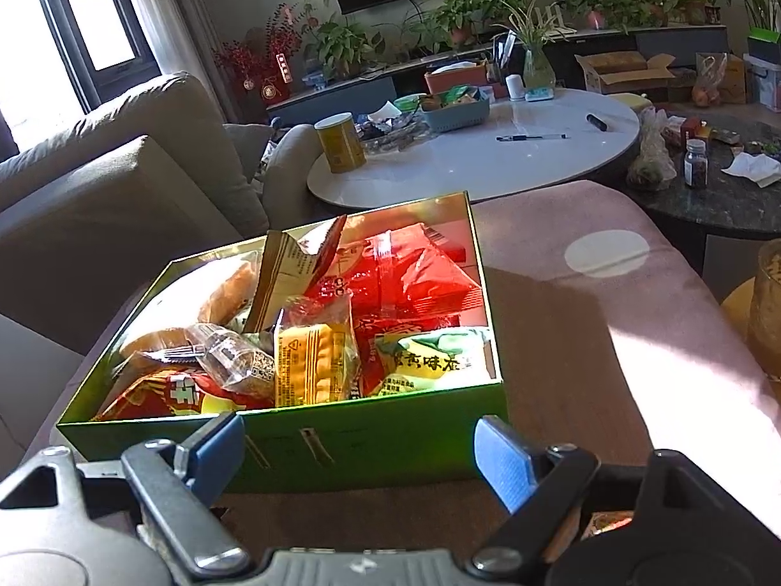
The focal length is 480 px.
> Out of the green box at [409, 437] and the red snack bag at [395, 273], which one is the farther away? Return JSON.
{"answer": "red snack bag"}
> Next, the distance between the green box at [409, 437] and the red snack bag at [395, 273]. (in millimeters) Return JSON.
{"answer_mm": 114}
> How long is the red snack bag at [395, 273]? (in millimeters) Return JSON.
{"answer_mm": 91}
